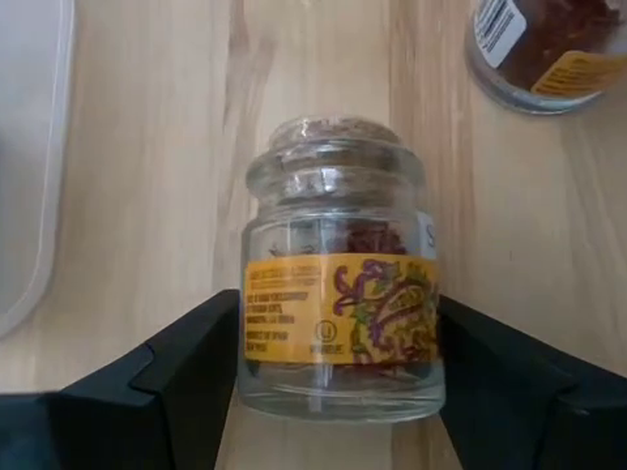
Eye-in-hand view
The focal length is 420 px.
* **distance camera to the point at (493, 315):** 11.0 cm.
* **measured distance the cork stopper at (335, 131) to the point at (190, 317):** 4.9 cm.
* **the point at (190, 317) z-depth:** 8.6 cm.
